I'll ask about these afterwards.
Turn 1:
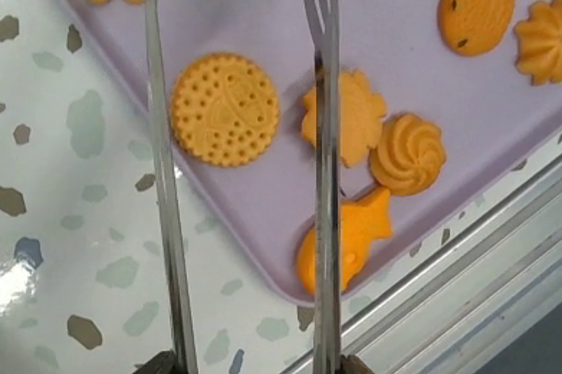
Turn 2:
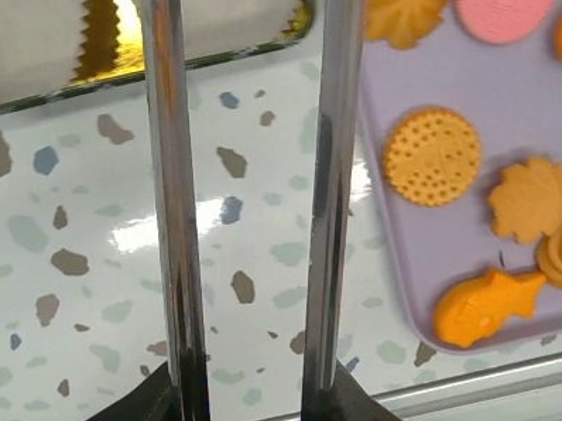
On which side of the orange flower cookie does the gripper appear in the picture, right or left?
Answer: Left.
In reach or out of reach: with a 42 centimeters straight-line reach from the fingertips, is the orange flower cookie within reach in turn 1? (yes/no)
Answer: Yes.
